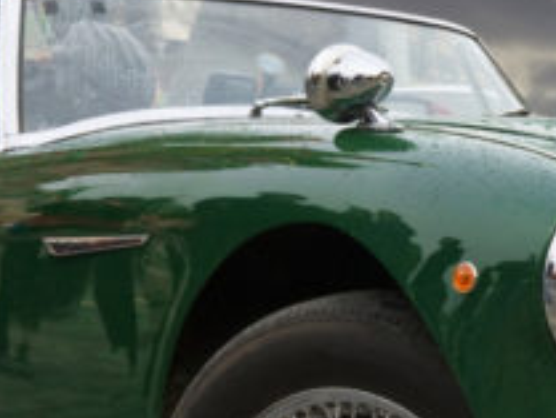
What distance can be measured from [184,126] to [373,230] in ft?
3.37

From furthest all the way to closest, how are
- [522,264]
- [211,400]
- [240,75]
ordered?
[240,75] > [211,400] > [522,264]

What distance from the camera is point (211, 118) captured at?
4.08 m

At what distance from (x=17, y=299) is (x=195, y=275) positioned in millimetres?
727

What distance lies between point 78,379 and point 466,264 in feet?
3.99

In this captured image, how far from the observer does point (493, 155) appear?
9.32 ft

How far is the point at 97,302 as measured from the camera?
350 centimetres

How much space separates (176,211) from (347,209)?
20.4 inches

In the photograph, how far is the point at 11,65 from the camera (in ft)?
14.5

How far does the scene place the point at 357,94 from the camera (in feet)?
10.5

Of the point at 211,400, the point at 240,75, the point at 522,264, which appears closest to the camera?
the point at 522,264

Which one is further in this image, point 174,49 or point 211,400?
point 174,49

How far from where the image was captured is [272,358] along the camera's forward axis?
2864 millimetres

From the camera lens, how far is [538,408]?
2505mm

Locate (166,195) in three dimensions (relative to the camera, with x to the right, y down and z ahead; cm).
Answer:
(-21, -3, 337)

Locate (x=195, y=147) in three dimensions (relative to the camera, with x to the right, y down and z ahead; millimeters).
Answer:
(-162, -122, 3452)

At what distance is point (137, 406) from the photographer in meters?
3.39

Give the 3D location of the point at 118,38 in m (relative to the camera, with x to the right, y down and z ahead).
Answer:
(-0.40, -0.43, 4.43)

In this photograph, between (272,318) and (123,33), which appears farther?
(123,33)

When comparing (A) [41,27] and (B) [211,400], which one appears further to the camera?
(A) [41,27]

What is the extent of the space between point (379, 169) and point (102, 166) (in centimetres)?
93

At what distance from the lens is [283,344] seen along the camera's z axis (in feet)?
9.34

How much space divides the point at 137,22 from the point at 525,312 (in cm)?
219
